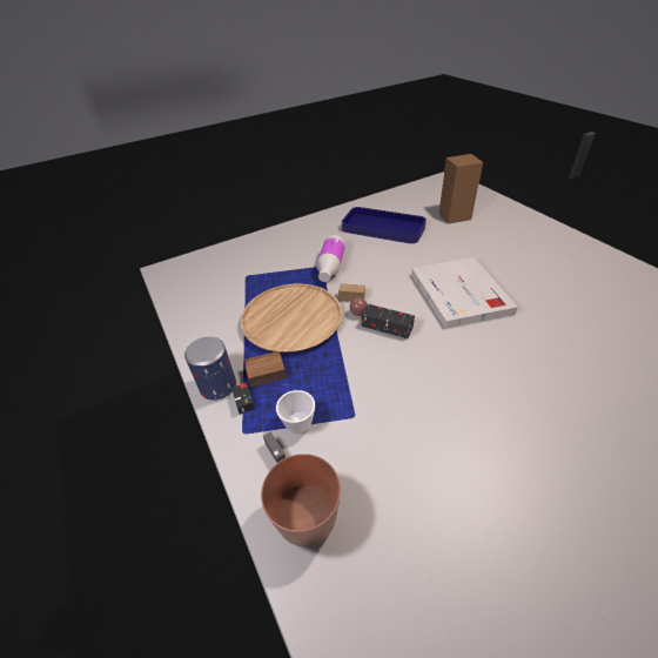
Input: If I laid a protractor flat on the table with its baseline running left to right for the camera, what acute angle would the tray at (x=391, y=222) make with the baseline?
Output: 24 deg
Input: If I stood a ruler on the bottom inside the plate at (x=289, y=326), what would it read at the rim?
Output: 1.3cm
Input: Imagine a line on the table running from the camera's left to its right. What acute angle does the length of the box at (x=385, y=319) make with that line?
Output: 25 deg
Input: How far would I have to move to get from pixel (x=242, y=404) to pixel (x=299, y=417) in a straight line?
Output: 10.8cm
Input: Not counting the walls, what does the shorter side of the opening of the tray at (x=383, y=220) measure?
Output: 10.4cm
